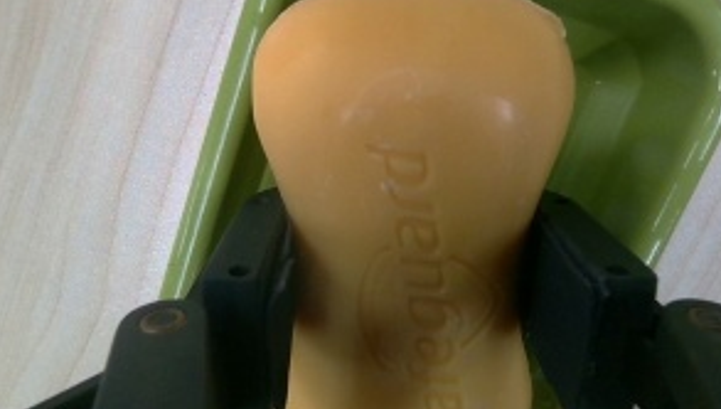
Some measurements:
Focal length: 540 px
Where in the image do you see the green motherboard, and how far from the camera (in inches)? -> The camera can't see the green motherboard from here.
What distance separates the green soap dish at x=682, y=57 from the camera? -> The depth is 3.9 inches.
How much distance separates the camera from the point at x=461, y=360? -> Around 3.3 inches.
